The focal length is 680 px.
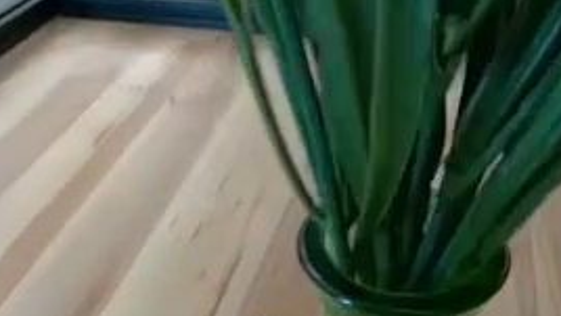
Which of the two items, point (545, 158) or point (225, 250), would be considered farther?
point (225, 250)

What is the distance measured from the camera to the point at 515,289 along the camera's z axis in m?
0.30

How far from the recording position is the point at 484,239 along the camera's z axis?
0.342ft

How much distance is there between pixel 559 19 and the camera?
0.295 ft

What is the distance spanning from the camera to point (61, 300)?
0.29 meters

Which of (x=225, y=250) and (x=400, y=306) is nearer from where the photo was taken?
(x=400, y=306)

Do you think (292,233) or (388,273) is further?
(292,233)

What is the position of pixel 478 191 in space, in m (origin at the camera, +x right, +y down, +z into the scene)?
(0.030, 0.005, 0.104)

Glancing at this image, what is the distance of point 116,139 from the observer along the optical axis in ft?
1.37

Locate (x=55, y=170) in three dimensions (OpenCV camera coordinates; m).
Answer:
(-0.127, 0.008, 0.390)

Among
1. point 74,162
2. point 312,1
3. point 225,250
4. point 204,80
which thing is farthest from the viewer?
point 204,80

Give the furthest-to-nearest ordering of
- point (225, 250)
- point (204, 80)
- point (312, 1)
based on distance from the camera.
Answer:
point (204, 80) > point (225, 250) > point (312, 1)

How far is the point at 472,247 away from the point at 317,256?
2.5cm

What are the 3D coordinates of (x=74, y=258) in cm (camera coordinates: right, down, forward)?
(-9.7, 4.8, 32.0)

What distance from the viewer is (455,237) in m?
0.10

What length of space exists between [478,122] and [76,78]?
434 mm

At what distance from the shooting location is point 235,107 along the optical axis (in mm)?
451

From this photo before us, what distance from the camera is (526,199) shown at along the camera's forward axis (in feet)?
0.33

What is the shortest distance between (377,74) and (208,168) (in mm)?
300

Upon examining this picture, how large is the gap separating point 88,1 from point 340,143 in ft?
1.76

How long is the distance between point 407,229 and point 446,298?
0.01 meters

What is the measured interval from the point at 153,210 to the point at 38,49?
249mm

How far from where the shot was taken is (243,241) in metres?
0.33
